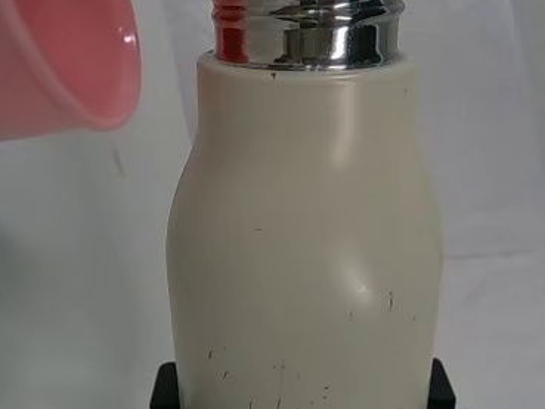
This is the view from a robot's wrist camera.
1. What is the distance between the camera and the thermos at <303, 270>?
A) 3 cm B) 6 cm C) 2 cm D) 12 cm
D
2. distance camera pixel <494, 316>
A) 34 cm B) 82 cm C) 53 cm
C
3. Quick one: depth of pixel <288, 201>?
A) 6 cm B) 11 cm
B
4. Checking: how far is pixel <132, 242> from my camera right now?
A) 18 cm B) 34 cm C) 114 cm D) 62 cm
B
